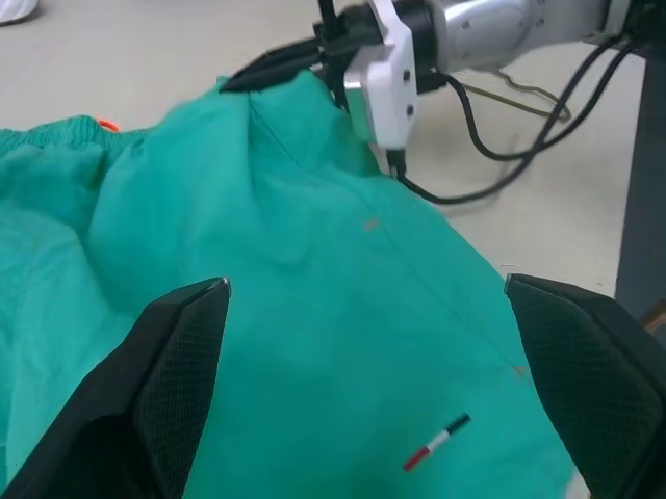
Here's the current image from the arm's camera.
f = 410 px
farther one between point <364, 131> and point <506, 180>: point <506, 180>
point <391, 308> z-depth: 0.203 metres
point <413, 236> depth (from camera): 0.220 metres
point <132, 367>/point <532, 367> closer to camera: point <132, 367>
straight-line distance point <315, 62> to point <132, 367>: 0.210 metres
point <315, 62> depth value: 0.230 metres
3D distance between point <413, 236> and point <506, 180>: 0.129 metres
